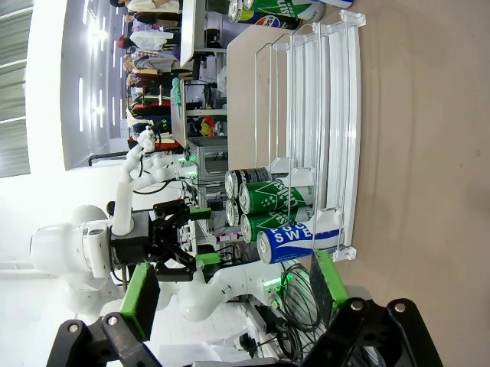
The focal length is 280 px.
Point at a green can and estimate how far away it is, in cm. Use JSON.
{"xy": [266, 196], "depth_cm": 46.1}
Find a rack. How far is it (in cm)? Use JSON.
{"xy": [308, 99], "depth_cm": 48.5}
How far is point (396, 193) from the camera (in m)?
0.327
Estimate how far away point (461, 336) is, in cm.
22.2
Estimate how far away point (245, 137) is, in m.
0.846
